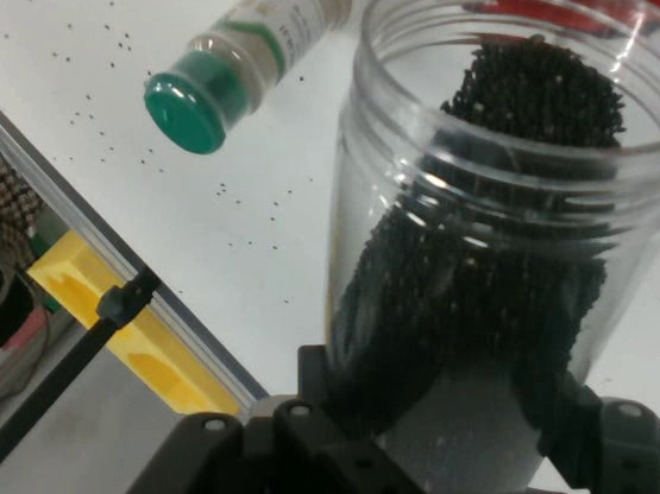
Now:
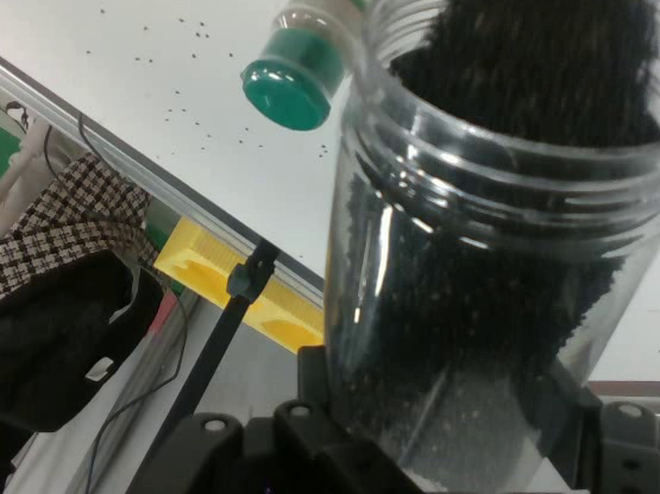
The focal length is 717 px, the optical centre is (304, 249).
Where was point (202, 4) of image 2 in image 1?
[131, 16]
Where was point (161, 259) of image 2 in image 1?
[36, 267]
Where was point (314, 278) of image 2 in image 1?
[190, 317]
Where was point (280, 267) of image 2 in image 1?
[157, 299]
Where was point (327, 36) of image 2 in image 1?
[238, 70]
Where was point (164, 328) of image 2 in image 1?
[28, 344]
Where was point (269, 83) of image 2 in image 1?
[170, 98]
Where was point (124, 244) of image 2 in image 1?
[2, 245]
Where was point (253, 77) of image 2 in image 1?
[156, 89]
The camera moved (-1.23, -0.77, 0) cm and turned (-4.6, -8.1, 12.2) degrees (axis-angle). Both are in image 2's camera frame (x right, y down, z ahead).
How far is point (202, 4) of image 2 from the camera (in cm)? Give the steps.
In image 1: (131, 16)
Lens distortion: small
Corrected for the turn = (131, 16) rotated by (4.6, 8.1, -12.2) degrees = (181, -10)
Disparity in x = 181 − 202 = -21 px
Pixels from centre = 181 − 304 = -123 px
Depth = (focal length × move right − pixels from centre × move ahead) / disparity = (717 × (-1.23) − (-123) × 0) / (-21) = (-881.91 − 0) / (-21) = -881.91 / (-21) = 42.0 cm
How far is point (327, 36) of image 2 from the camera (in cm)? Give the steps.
In image 1: (238, 70)
Lens distortion: small
Corrected for the turn = (238, 70) rotated by (4.6, 8.1, -12.2) degrees = (295, 17)
Disparity in x = 295 − 327 = -32 px
Pixels from centre = 295 − 304 = -9 px
Depth = (focal length × move right − pixels from centre × move ahead) / disparity = (717 × (-1.23) − (-9) × 0) / (-32) = (-881.91 − 0) / (-32) = -881.91 / (-32) = 27.6 cm
